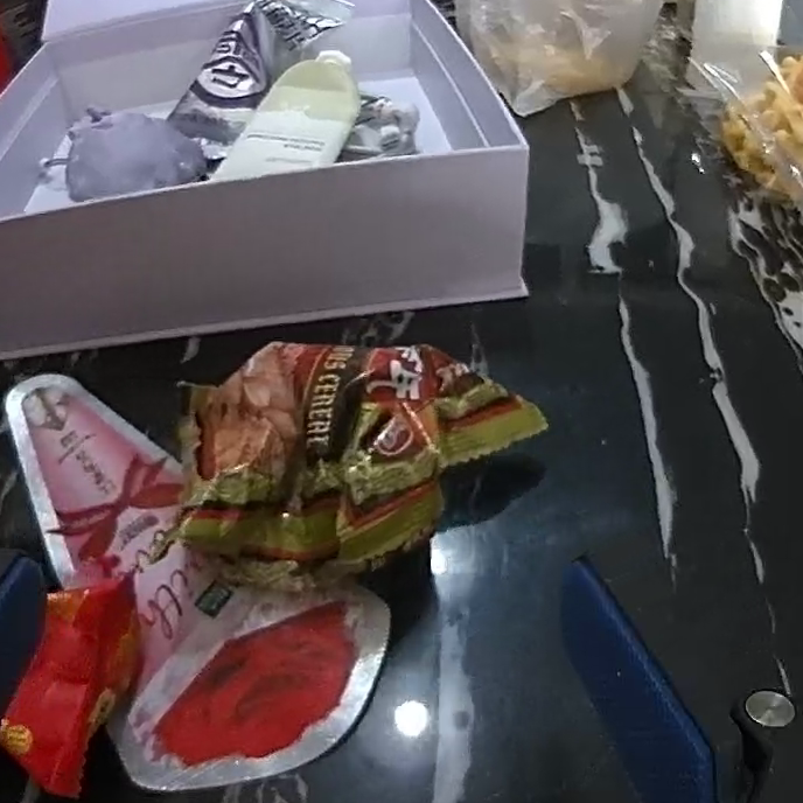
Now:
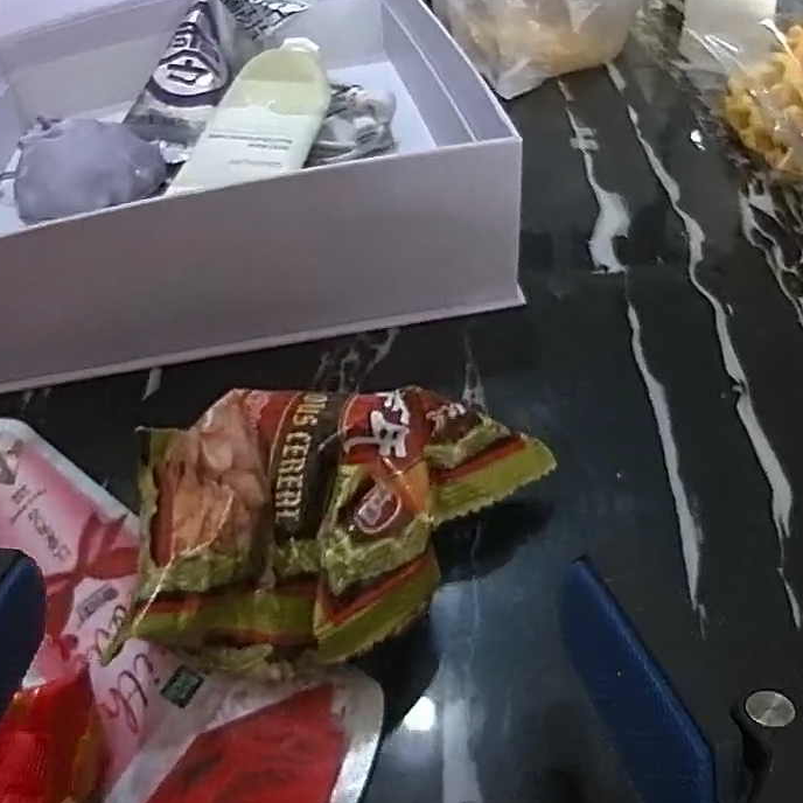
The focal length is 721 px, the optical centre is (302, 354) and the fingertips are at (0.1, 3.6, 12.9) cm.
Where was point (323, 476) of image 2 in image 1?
[348, 411]
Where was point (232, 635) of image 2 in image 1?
[262, 551]
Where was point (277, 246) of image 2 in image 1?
[306, 232]
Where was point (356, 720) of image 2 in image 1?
[365, 633]
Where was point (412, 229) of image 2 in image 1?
[428, 221]
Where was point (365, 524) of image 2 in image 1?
[383, 448]
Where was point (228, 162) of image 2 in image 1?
[264, 159]
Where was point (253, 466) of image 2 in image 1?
[288, 405]
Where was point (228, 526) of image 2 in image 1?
[264, 452]
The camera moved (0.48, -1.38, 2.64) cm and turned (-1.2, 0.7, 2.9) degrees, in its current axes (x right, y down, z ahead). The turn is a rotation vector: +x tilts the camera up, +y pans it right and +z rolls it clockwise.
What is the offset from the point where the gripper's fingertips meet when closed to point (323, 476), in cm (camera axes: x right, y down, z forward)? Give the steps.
Match in image 1: (348, 411)
Lens distortion: small
With the camera's turn undone = (348, 411) rotated by (1.2, -0.7, -2.9) degrees = (342, 394)
Parallax in y = 394 - 476 = -82 px
Pixels from centre = 394 - 354 = 40 px
Depth = (focal length * move down - pixels from centre * move ahead) / parallax = (721 * (-1.38) - 40 * 2.64) / (-82) = (-994.98 - 105.6) / (-82) = -1100.58 / (-82) = 13.4 cm
Right of the camera = (x - centre x) * depth / focal length = (323 - 302) * 13.4 / 721 = 0.4 cm
Down from the camera = (y - centre y) * depth / focal length = (476 - 354) * 13.4 / 721 = 2.3 cm
Offset = (right, down, depth) - fingertips = (0.4, 2.3, 13.4) - (0.1, 3.6, 12.9) = (0.3, -1.3, 0.5) cm
Is that point where the fingertips would close? maybe
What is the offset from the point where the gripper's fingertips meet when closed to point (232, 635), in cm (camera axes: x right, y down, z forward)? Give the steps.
Match in image 1: (262, 551)
Lens distortion: too large to triangulate
Depth ~ 13.3 cm
Right of the camera ~ -1.4 cm
Down from the camera ~ 5.5 cm
Offset = (right, down, depth) - fingertips = (-1.4, 5.5, 13.3) - (0.1, 3.6, 12.9) = (-1.5, 1.9, 0.4) cm
Is that point where the fingertips would close? no
